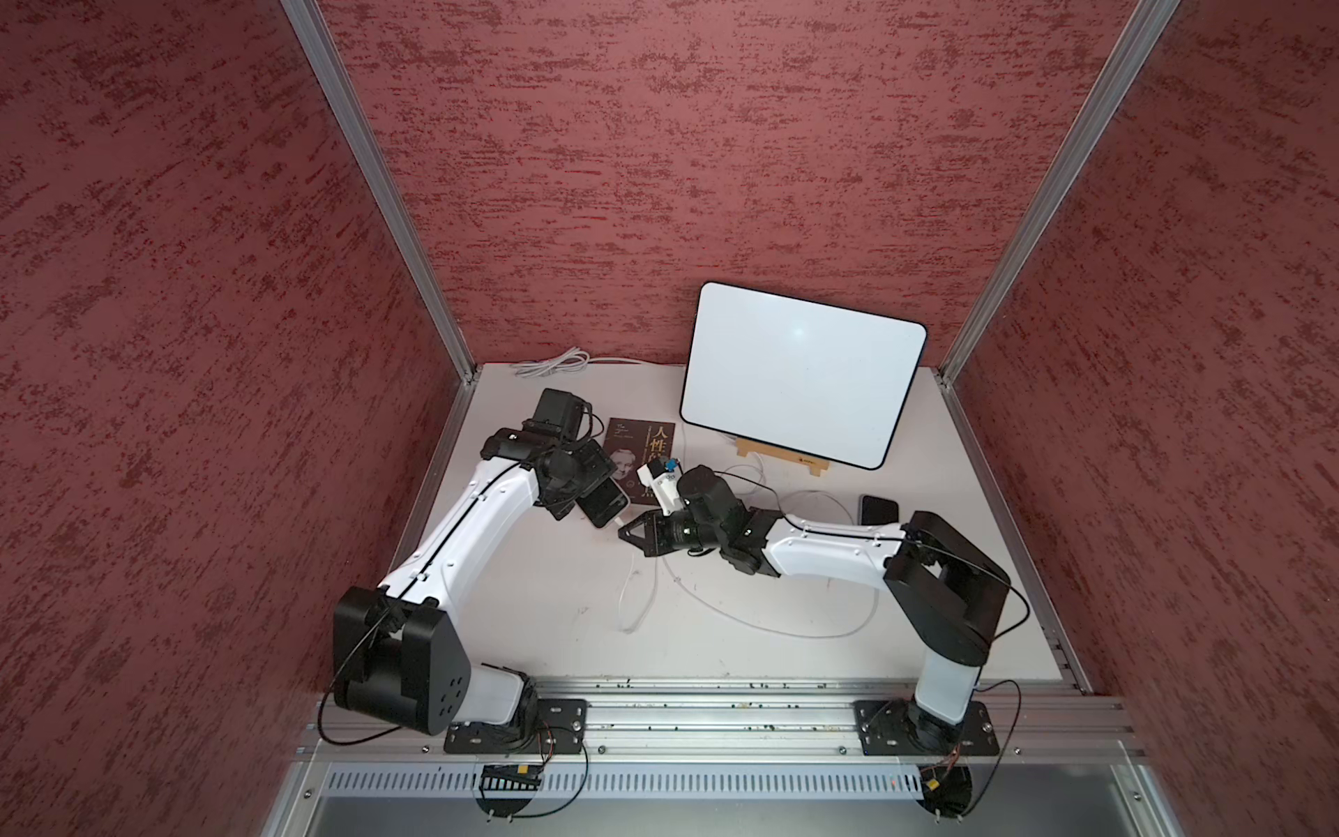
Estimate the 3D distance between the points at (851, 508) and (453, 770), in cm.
78.2
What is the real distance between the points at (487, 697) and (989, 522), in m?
0.926
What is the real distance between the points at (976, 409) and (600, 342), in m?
0.899
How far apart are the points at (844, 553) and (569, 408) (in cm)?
38.5
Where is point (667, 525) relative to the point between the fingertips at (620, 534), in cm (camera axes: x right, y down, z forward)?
8.0, -3.1, -7.2
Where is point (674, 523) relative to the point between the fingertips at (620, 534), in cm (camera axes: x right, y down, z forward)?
8.9, -3.4, -7.4
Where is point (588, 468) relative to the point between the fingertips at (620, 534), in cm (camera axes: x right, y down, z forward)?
-3.8, -11.5, -6.8
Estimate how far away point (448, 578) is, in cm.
44.6
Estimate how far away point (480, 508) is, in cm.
50.7
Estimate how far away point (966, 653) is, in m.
0.475
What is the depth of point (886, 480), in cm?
103.8
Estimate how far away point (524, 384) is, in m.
1.204
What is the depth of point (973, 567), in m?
0.501
